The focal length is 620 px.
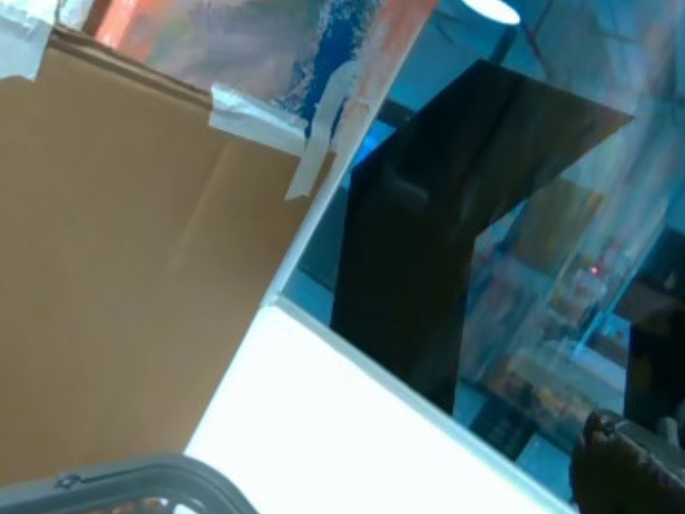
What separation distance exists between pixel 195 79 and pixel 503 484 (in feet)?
1.931

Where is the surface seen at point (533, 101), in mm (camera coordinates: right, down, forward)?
(237, -195, 794)

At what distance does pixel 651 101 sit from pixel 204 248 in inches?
21.39

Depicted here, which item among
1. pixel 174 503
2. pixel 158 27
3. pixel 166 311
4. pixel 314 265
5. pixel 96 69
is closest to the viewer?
pixel 96 69

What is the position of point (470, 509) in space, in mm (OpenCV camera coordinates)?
(153, 307, 787)

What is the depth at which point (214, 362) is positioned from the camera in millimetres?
884

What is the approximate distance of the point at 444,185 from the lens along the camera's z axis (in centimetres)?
84.1

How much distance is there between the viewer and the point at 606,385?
2.417 feet

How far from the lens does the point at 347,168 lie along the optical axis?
90.5 centimetres

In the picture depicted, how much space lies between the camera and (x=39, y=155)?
497 mm

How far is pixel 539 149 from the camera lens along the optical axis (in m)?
0.788

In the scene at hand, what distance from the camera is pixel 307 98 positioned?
75.1 centimetres

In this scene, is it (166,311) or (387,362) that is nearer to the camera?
(166,311)

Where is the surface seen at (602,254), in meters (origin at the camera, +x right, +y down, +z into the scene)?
(0.296, -0.004, 0.747)

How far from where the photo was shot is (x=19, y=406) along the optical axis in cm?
62.5

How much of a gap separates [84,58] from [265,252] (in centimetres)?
41.0

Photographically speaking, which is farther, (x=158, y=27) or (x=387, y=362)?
(x=387, y=362)

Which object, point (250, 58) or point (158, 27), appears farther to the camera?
point (250, 58)

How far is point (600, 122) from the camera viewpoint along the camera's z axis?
0.757 metres

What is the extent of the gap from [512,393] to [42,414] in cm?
55.0

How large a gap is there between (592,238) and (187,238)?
47.2 centimetres

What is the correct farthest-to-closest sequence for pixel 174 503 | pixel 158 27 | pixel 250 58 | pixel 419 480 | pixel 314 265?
pixel 314 265
pixel 419 480
pixel 250 58
pixel 174 503
pixel 158 27

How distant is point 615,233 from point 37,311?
2.087 feet
